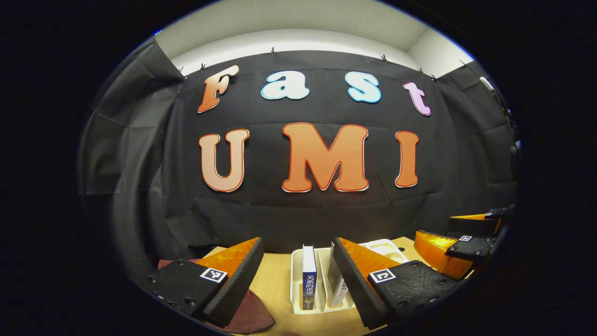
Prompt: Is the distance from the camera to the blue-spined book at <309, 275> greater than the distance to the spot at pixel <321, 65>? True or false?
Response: false

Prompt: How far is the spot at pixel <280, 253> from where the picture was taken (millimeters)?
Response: It's about 655 millimeters away.

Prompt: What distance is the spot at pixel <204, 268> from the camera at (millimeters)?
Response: It's about 63 millimeters away.

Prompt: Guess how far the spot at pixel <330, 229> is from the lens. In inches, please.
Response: The camera is 25.2 inches from the spot at pixel <330, 229>.

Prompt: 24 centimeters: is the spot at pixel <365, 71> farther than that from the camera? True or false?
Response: true

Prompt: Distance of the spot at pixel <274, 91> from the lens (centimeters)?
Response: Depth: 60.6 centimeters.

